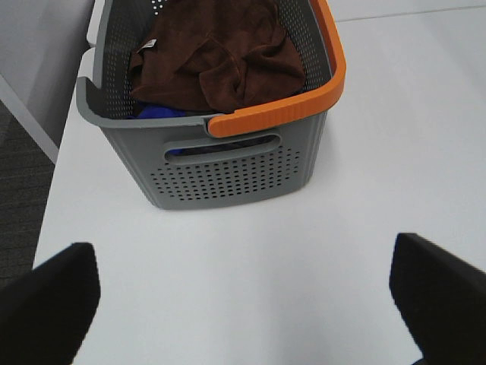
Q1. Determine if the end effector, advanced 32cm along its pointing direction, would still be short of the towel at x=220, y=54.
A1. Yes

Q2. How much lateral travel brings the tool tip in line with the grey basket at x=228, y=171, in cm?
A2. Left 1.1cm

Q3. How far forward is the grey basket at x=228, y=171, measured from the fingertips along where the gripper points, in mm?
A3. 288mm

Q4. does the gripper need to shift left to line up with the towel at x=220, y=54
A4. Yes

